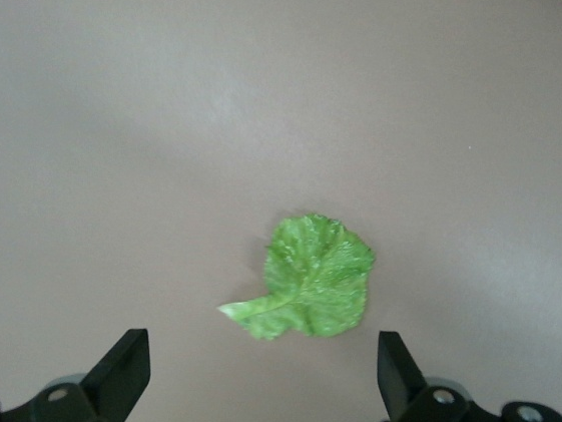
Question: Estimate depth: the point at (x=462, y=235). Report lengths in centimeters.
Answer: I'd say 39.3 cm.

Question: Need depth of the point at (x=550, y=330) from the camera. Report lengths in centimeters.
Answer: Estimated at 38.8 cm.

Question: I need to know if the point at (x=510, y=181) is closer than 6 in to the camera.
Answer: nope

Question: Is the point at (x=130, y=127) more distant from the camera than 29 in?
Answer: nope

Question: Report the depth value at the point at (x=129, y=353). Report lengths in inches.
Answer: Close to 5.4 in.

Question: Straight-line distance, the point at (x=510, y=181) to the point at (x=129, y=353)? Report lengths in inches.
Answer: About 15.2 in, straight-line.

